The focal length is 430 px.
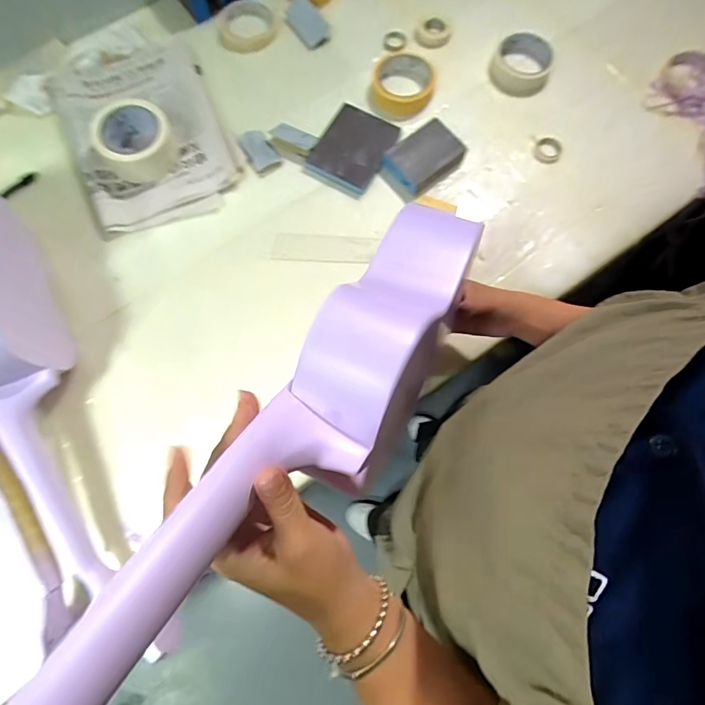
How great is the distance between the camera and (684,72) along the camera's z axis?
2.024ft

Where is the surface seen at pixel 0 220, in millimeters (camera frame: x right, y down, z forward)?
(-473, -178, 578)

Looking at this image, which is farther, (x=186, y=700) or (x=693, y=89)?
(x=186, y=700)

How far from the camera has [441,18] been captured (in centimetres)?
61.0

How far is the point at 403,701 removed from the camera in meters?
0.26

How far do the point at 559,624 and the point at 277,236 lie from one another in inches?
21.18

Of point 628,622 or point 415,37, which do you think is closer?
point 628,622

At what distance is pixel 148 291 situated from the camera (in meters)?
0.57

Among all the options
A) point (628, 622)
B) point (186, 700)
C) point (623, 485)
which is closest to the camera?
point (628, 622)

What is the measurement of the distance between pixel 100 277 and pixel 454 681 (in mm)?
585

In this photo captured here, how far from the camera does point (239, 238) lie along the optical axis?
1.938ft

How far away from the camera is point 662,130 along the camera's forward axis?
0.60 m

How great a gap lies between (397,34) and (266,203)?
31.6 centimetres

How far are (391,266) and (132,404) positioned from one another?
1.369 ft

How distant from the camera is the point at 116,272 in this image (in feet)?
1.88

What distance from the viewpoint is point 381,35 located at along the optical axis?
609mm

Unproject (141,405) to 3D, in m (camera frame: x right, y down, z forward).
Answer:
(-0.282, 0.071, 0.573)

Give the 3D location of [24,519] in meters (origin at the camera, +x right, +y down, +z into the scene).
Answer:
(-0.348, 0.177, 0.456)

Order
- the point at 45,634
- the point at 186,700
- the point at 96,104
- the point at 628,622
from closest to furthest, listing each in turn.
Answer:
the point at 628,622 → the point at 45,634 → the point at 96,104 → the point at 186,700

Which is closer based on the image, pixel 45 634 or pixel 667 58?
pixel 45 634

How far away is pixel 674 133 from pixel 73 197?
0.88m

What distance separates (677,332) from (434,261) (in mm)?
179

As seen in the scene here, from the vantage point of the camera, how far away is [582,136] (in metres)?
0.57
